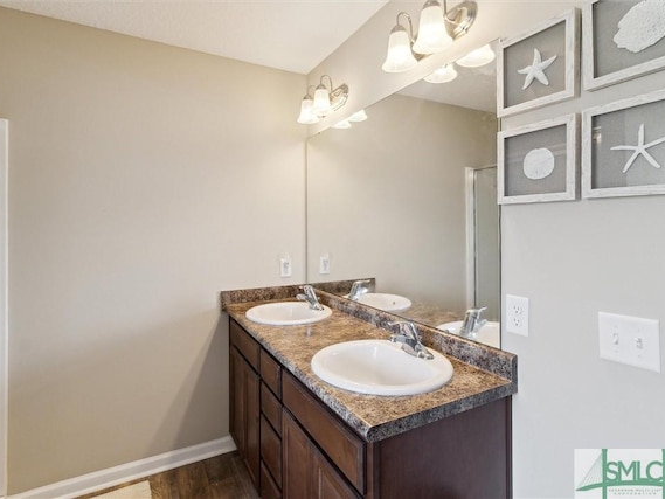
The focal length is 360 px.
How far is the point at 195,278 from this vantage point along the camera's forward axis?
84.9 inches

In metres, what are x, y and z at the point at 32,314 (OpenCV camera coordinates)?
(-1.53, 0.33, 1.78)

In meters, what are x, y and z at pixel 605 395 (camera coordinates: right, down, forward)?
(0.71, 0.38, 0.97)

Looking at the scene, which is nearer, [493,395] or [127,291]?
[493,395]

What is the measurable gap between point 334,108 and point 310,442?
1788 millimetres

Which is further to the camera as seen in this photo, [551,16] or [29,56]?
[29,56]

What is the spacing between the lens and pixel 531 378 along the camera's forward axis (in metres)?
1.14

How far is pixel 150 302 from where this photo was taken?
2044mm

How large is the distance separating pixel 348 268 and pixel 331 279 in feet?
0.63

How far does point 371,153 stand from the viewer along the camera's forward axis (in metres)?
1.99

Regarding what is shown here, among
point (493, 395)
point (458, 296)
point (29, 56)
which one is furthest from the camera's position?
point (29, 56)

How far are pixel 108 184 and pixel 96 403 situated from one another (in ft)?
3.95

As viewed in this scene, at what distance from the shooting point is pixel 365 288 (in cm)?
202

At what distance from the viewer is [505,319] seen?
4.00ft

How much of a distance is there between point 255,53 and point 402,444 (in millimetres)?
2191

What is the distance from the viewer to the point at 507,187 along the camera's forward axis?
3.96ft

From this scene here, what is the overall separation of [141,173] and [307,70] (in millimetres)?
1271

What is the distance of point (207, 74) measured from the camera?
7.12 feet

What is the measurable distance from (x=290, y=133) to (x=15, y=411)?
7.15ft

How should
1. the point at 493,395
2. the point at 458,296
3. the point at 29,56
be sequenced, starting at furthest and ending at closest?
the point at 29,56 > the point at 458,296 > the point at 493,395

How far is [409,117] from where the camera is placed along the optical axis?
1.67 metres

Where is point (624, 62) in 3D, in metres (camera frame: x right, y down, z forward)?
(0.72, -0.46, 0.91)

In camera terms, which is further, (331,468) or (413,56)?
(413,56)
